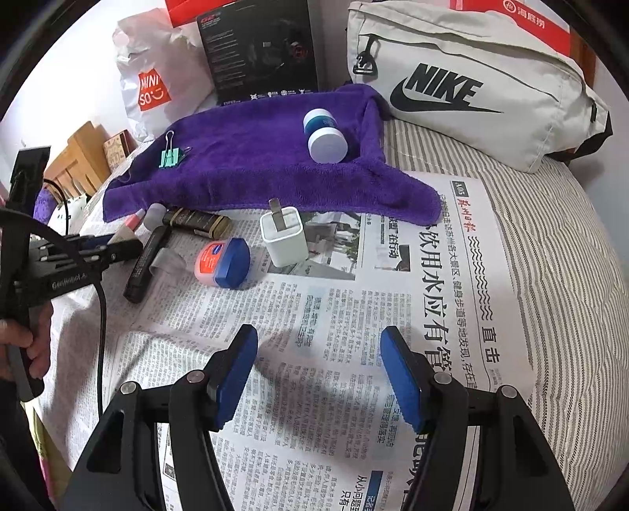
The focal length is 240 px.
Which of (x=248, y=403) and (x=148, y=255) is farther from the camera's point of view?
(x=148, y=255)

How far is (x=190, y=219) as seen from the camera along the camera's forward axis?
7.57 inches

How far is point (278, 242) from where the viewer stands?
0.145 meters

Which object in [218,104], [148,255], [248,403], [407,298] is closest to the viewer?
[248,403]

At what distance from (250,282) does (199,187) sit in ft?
0.353

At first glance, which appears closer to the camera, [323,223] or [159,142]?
[323,223]

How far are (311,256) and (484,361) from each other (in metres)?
0.132

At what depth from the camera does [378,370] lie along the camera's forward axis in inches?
4.58

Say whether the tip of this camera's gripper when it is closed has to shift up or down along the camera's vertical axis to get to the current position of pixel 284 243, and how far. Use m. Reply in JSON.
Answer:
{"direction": "up", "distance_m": 0.051}

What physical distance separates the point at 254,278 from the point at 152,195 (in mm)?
166

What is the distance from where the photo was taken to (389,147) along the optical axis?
9.57 inches

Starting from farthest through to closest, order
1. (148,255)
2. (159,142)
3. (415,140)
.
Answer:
(159,142) > (415,140) > (148,255)

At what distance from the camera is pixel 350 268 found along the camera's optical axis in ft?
0.520

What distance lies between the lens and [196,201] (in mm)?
204

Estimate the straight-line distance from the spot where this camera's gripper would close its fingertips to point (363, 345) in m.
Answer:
0.024

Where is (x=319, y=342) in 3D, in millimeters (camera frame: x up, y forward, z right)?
(-42, 131, 0)

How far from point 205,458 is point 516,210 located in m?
0.278

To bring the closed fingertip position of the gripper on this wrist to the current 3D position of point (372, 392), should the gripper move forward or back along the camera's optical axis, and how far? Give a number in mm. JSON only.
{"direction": "back", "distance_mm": 19}

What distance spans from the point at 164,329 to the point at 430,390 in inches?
6.53

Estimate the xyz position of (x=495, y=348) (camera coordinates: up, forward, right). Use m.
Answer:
(-0.048, 0.111, 0.105)

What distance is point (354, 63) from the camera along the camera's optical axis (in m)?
0.255

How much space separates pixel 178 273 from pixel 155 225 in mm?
74

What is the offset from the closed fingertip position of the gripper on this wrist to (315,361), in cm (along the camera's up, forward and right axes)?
(-1.4, -0.6, -0.3)

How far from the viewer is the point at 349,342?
12.9 centimetres

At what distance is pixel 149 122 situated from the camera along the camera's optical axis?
0.345 m

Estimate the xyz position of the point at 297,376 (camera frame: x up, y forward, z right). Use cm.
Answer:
(-5.8, 11.9, -1.2)

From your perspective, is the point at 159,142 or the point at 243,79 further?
the point at 243,79
